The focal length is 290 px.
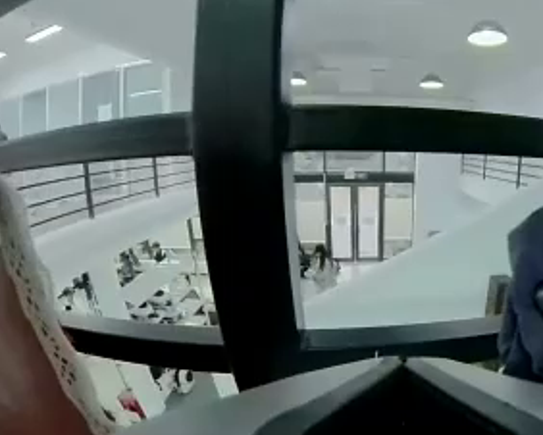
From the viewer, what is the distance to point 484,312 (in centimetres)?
152.6

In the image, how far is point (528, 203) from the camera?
131.4cm

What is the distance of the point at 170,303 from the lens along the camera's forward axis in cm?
487.2

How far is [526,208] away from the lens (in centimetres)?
132.4

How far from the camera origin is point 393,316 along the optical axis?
67.94 inches

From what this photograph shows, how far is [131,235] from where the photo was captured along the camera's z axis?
12.282 ft
